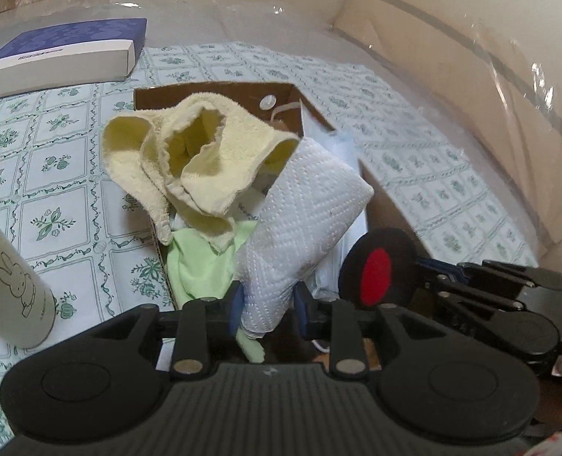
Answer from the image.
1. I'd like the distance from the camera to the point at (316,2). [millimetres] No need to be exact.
1106 millimeters
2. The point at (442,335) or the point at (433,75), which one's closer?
The point at (442,335)
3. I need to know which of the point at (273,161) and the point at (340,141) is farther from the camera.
The point at (340,141)
